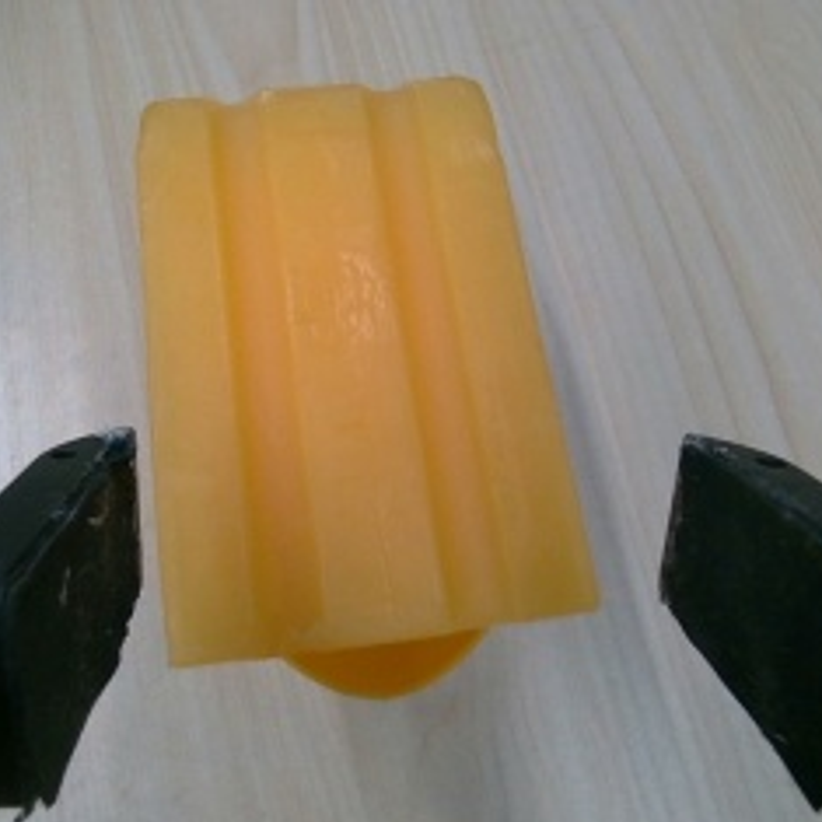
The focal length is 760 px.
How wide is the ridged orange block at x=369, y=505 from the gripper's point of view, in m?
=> 0.070 meters
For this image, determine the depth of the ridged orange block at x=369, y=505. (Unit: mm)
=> 128 millimeters
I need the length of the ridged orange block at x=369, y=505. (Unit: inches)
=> 4.7 inches
